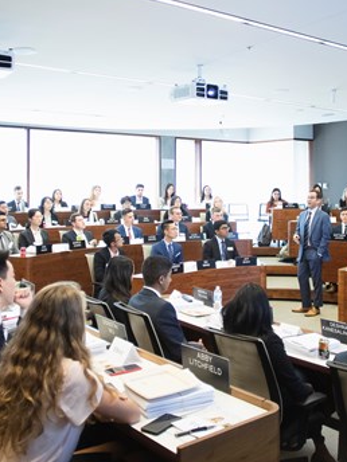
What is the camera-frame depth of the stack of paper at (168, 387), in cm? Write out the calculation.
Opposite edges: (128, 394), (211, 386)
True span across the line of sight ~ 34.4 cm
Apparent span = sqrt((211 - 128)**2 + (394 - 386)**2) = 83 px
Focal length ~ 520 px
Distance = focal length * true span / apparent span = 520 * 34.4 / 83 = 215.5 cm
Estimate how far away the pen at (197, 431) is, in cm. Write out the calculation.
Opposite edges: (175, 435), (214, 426)
True span across the line of sight ~ 15.1 cm
Apparent span = sqrt((214 - 175)**2 + (435 - 426)**2) = 40 px
Distance = focal length * true span / apparent span = 520 * 15.1 / 40 = 196.3 cm
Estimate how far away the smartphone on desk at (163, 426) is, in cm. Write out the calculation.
Opposite edges: (144, 433), (177, 415)
True span across the line of sight ~ 14.0 cm
Apparent span = sqrt((177 - 144)**2 + (433 - 415)**2) = 38 px
Distance = focal length * true span / apparent span = 520 * 14.0 / 38 = 191.6 cm
